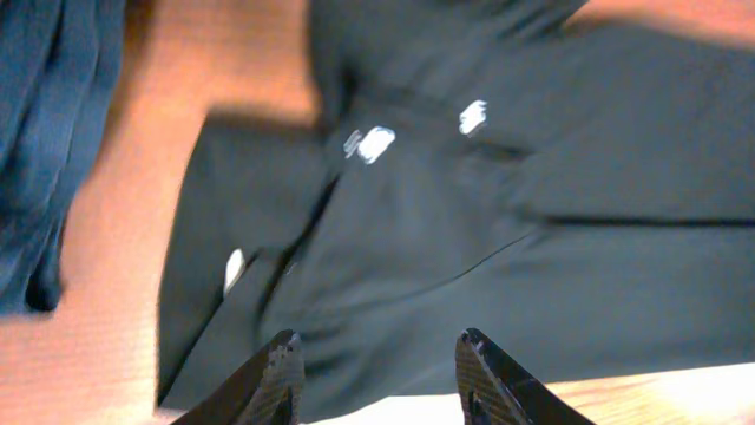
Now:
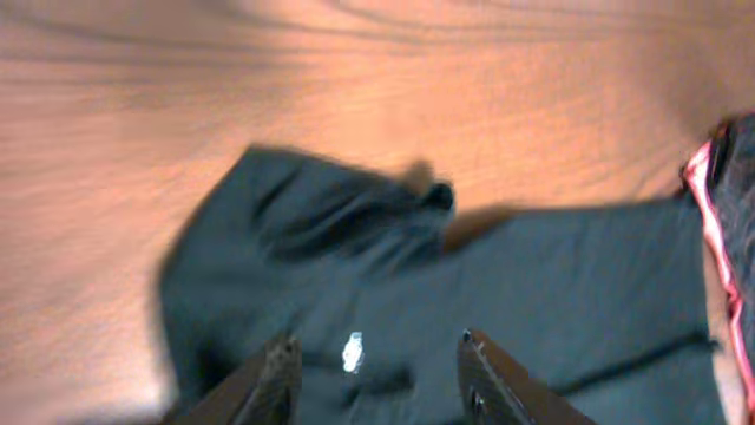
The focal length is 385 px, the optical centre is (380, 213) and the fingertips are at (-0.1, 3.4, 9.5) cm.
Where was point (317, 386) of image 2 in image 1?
[435, 131]
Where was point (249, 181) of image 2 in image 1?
out of view
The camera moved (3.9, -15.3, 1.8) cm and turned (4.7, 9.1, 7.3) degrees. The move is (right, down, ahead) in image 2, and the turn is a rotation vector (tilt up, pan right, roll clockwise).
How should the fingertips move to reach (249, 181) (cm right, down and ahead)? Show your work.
In image 1: out of view, so can't triangulate
Depth by eye ≈ 25.7 cm
Right of the camera = (x − centre x) × depth / focal length = (249 − 380) × 25.7 / 385 = -8.7 cm
Down from the camera = (y − centre y) × depth / focal length = (181 − 213) × 25.7 / 385 = -2.1 cm
From the fingertips = (right, down, depth) − fingertips = (-8.7, -2.1, 25.7) − (-0.1, 3.4, 9.5) = (-8.6, -5.5, 16.2) cm
If I closed now, would that point be between the fingertips? no
